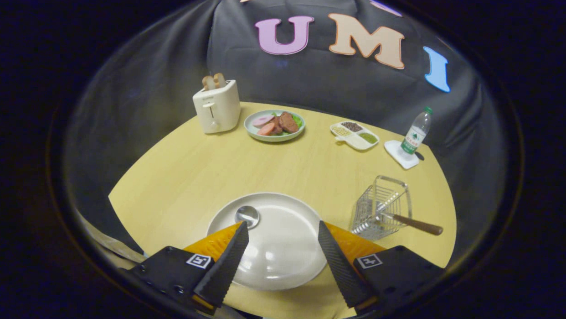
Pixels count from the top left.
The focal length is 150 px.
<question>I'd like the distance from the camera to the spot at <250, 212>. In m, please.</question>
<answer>0.250 metres or so.</answer>
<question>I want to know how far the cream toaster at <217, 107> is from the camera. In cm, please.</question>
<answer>Maybe 40.8 centimetres.</answer>
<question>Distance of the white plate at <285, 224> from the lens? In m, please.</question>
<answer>Close to 0.242 metres.</answer>
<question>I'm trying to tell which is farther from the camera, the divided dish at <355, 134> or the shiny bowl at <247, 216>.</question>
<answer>the divided dish</answer>
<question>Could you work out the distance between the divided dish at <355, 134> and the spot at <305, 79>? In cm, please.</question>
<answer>Roughly 36.1 centimetres in a straight line.</answer>
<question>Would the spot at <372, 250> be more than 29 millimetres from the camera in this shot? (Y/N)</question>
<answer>Y</answer>
